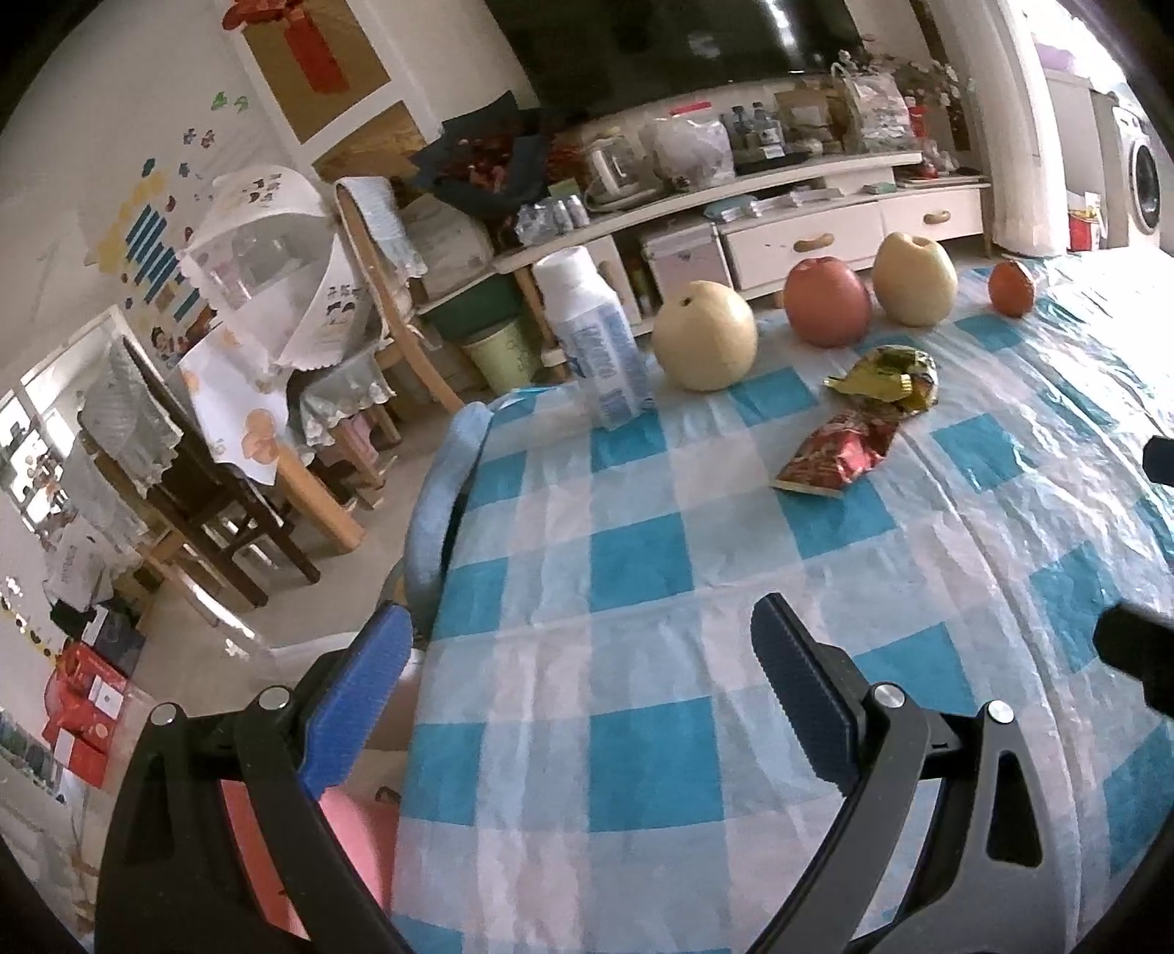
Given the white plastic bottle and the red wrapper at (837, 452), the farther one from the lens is the white plastic bottle.
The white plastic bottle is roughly 5 cm across.
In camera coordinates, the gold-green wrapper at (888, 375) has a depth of 20 cm.
